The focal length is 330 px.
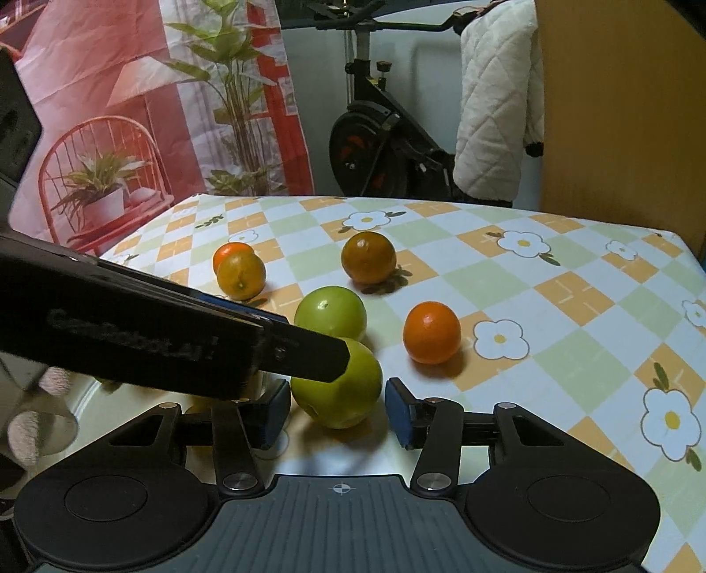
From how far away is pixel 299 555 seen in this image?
39mm

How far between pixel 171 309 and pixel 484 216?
1.201ft

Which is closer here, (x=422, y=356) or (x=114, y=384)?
(x=422, y=356)

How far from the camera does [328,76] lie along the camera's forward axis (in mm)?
1277

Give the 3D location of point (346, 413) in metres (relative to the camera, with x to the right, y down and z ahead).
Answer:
(0.003, 0.047, 0.141)

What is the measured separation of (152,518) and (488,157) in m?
0.758

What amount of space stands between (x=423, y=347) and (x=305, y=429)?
0.081 meters

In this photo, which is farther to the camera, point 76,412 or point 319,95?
point 319,95

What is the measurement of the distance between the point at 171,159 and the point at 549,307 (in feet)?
3.404

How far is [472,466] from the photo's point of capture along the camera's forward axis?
0.136m

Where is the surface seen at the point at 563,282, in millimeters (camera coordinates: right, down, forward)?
(189, -22, 233)

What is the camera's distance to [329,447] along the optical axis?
16.7cm

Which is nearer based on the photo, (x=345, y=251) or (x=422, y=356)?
(x=422, y=356)

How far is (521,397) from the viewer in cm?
16.5

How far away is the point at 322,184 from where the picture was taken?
150.4 centimetres

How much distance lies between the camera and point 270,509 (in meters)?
0.050

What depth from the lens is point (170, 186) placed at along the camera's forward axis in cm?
88.8

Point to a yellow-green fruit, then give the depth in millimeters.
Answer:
(337, 384), 138 millimeters
